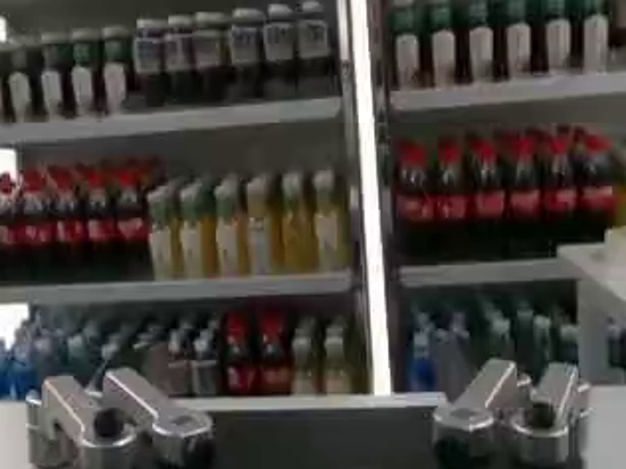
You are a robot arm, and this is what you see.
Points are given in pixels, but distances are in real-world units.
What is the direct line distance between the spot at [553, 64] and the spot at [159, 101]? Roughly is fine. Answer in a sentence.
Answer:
It's about 0.8 metres.
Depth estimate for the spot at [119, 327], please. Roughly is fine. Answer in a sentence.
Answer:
It's 1.6 metres away.
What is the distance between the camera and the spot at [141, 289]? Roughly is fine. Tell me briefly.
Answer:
About 1.4 metres from the camera.
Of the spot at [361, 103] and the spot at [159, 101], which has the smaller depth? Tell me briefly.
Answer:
The spot at [361, 103], it seems.
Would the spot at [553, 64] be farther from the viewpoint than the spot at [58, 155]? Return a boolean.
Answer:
false
